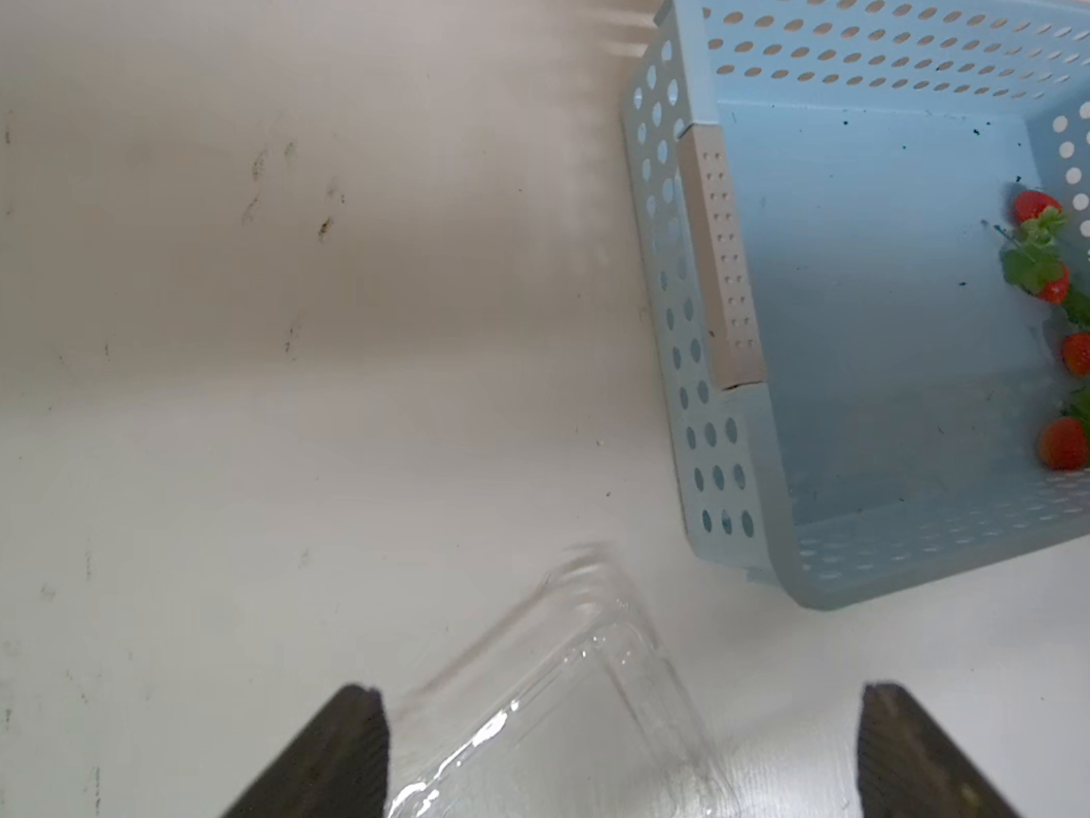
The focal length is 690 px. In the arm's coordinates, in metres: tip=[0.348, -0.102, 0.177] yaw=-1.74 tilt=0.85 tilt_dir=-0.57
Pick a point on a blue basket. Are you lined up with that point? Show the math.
Blue basket: at (901, 23)
Spot straight below the gripper: (437, 617)
Gap right in the picture ~ 0.170 m
Gap up in the picture ~ 0.228 m
Picture right, in the arm's axes = (cos(yaw), sin(yaw)) = (cos(-1.74), sin(-1.74)) = (-0.168, -0.986)
Picture up, in the arm's axes = (-sin(yaw), cos(yaw)) = (0.986, -0.168)
Move = gap right * picture right + gap up * picture up = 0.170 * (-0.168, -0.986) + 0.228 * (0.986, -0.168) = (0.196, -0.206) m
New position = tip + move = (0.348, -0.102) + (0.196, -0.206) = (0.544, -0.308) m
Length of the move = sqrt(0.196**2 + (-0.206)**2) = 0.284 m
Lined up (within 0.02 m)? 0.284 >= 0.02, so no
